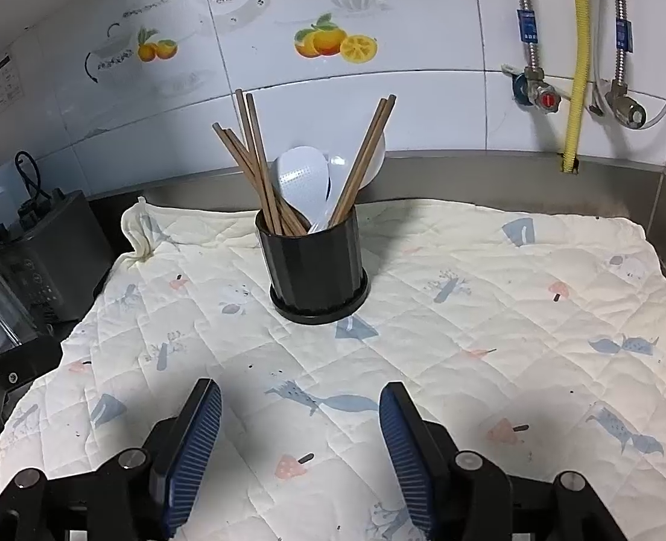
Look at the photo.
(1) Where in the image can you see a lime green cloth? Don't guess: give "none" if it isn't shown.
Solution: none
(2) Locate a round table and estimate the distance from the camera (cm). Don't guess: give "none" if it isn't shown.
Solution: none
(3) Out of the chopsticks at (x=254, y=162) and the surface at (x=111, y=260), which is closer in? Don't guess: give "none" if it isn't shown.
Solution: the chopsticks at (x=254, y=162)
